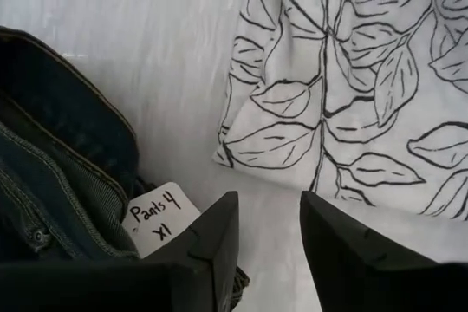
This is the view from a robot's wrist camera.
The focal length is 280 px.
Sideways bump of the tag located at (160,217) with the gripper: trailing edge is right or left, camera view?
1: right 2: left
1
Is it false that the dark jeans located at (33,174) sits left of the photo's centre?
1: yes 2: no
2
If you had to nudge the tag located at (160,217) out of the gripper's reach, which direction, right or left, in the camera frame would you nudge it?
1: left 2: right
1
